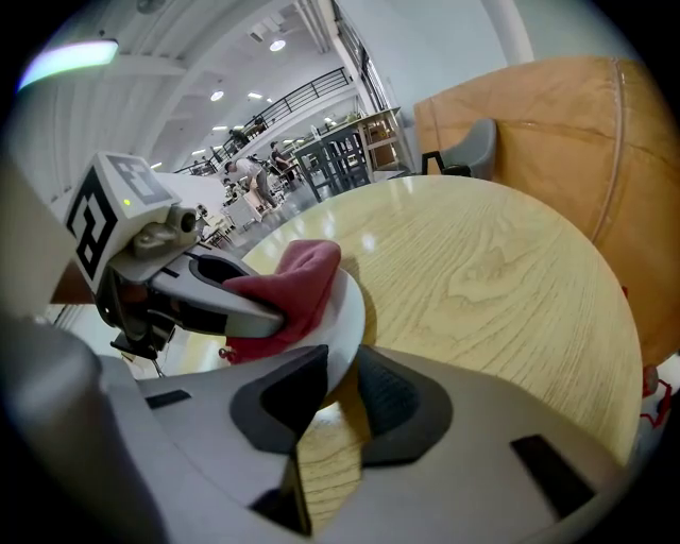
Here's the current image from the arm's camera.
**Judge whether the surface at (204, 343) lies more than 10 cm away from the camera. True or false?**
True

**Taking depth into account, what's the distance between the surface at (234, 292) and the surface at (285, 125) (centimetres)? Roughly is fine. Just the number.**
597

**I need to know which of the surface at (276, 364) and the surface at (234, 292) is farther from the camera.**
surface at (234, 292)

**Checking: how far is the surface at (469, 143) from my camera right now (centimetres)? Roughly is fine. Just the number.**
61

